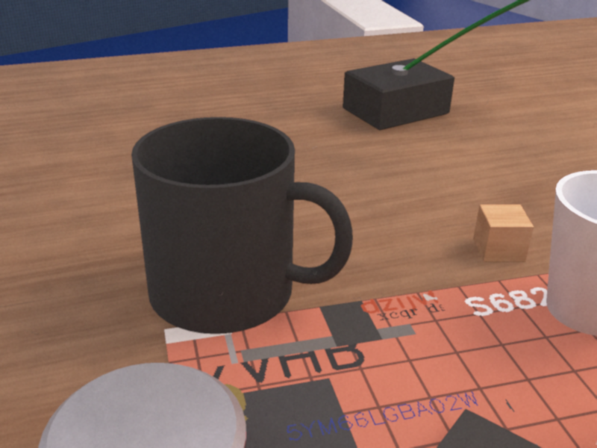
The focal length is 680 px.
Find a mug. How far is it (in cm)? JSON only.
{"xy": [227, 228], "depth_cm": 35.0}
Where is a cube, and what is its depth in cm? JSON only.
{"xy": [502, 233], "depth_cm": 44.4}
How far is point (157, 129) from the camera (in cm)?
39.4
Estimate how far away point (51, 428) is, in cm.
28.2
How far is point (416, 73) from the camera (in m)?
0.65
